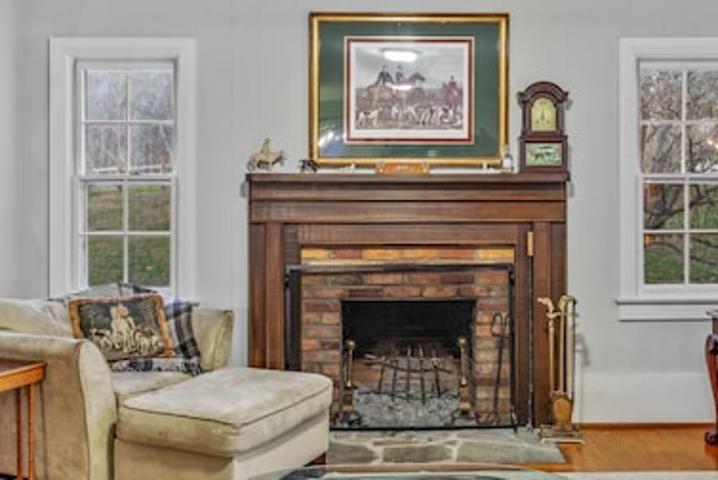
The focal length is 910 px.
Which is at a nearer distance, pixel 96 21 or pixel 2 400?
pixel 2 400

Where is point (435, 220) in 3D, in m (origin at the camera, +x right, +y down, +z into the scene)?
(0.43, -0.11, 5.03)

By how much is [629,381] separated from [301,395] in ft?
6.95

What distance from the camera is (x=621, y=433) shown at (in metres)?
4.97

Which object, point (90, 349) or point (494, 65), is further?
point (494, 65)

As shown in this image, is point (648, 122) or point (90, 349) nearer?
point (90, 349)

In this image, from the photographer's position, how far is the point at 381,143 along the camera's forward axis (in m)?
5.13

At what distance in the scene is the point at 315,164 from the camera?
510 cm

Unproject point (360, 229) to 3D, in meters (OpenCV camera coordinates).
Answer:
(0.01, -0.06, 5.06)

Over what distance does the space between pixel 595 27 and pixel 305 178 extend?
185cm

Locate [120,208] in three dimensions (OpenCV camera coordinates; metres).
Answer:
(-1.35, -0.18, 5.31)

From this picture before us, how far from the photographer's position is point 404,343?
5.11 meters

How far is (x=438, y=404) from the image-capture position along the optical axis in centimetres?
510

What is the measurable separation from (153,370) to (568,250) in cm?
234

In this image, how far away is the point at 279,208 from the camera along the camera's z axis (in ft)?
16.6

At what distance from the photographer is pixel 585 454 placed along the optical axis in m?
4.56

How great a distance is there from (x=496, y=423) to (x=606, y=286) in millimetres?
1005

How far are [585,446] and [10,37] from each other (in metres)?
3.79

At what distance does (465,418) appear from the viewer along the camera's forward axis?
507 cm

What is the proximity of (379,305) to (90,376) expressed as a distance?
182 cm

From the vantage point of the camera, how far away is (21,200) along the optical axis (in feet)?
17.1
